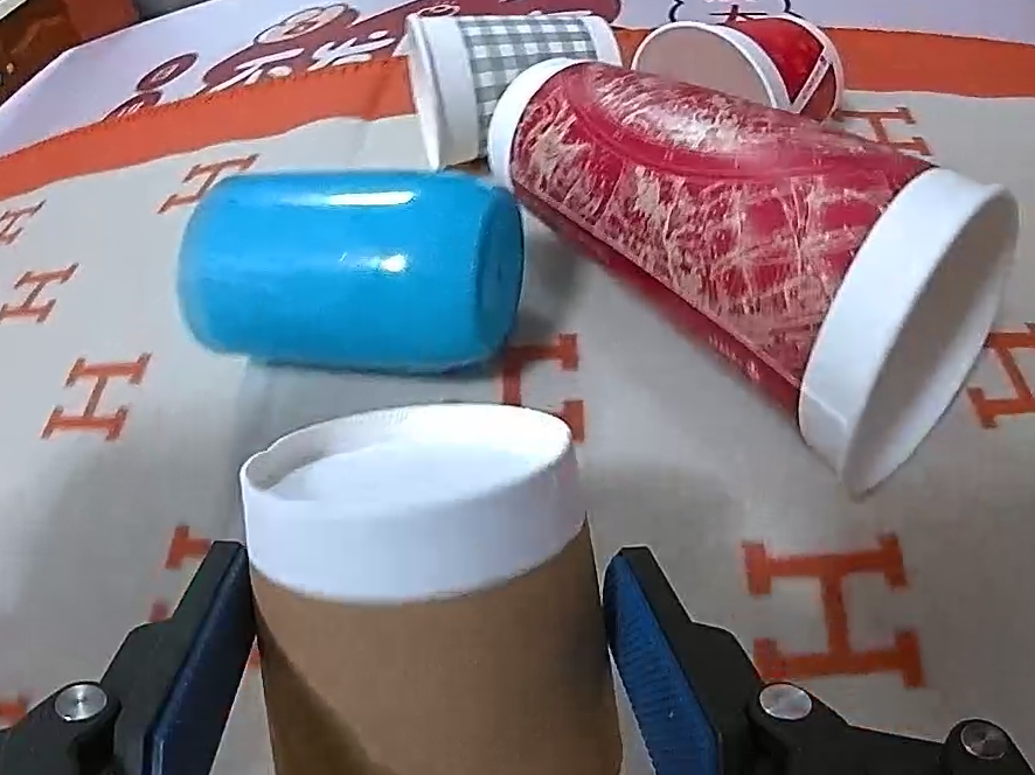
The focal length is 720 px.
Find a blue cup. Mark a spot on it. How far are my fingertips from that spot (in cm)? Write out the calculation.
Where the fingertips would meet: pixel (435, 585), depth ≈ 12.9 cm
Blue cup: pixel (304, 267), depth ≈ 22.7 cm
Ahead = object depth - fingertip depth = 22.7 - 12.9 = 9.8 cm
Right of the fingertips ≈ -4.1 cm
Down from the fingertips ≈ -7.5 cm
Total distance = sqrt(ahead^2 + right^2 + down^2) = sqrt(9.8^2 + (-4.1)^2 + (-7.5)^2) = 13.0 cm
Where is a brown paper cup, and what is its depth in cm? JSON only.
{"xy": [421, 552], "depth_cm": 9.5}
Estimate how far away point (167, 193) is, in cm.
40.5
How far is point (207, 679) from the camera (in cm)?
8.7
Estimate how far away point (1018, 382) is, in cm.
18.9
